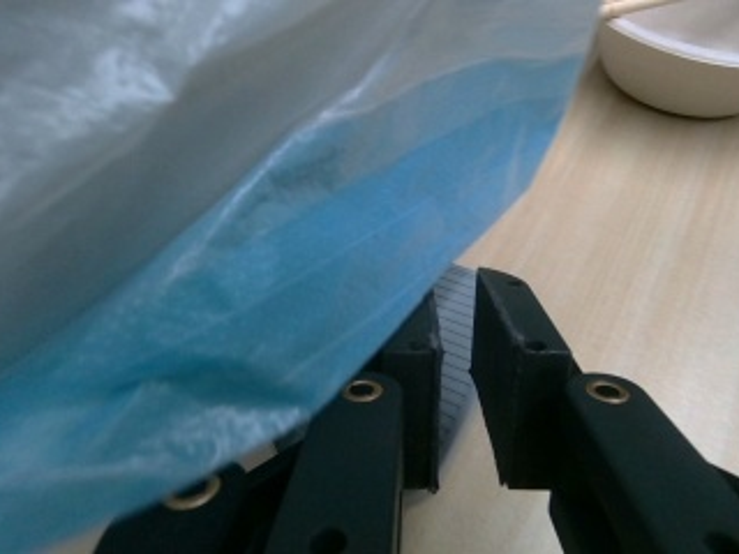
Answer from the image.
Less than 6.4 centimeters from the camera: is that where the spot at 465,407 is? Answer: no
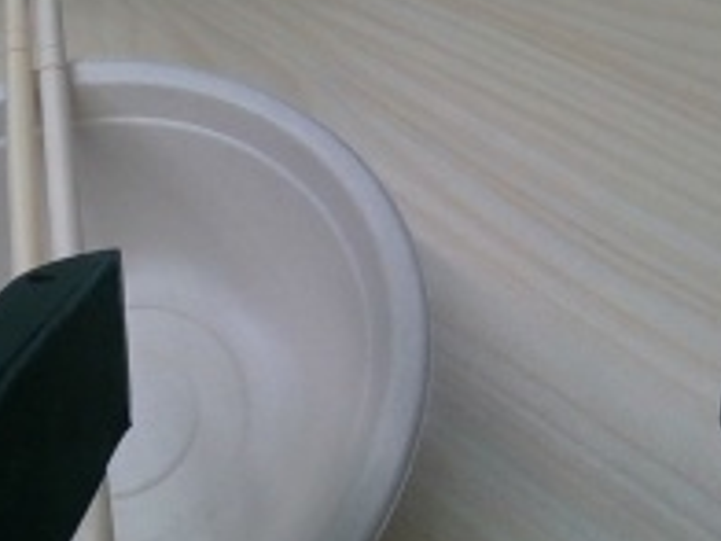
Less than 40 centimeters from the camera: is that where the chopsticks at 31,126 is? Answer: yes
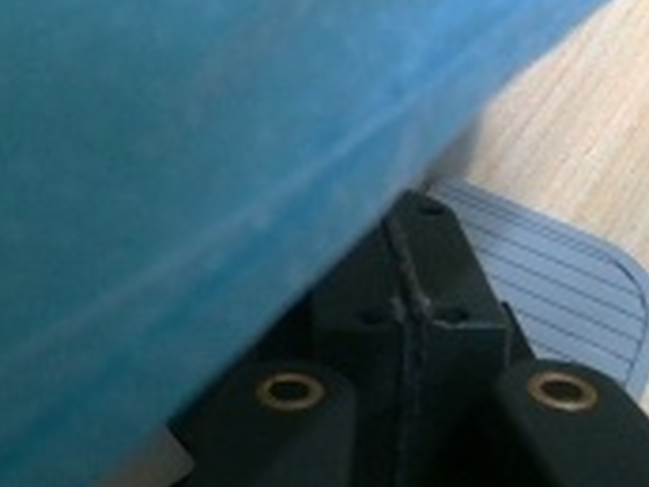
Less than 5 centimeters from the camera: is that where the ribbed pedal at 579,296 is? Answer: no
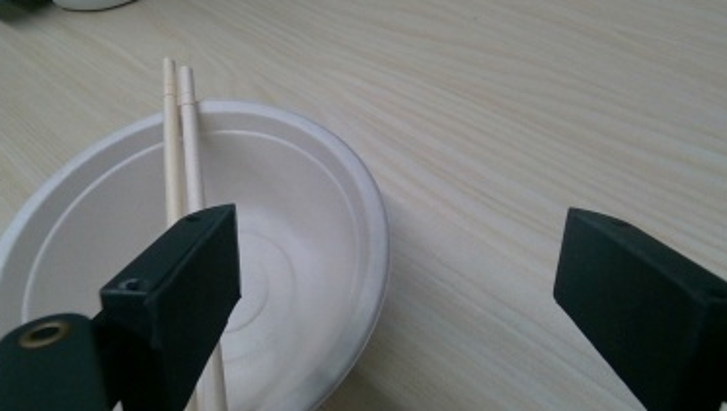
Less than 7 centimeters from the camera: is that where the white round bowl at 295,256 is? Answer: no
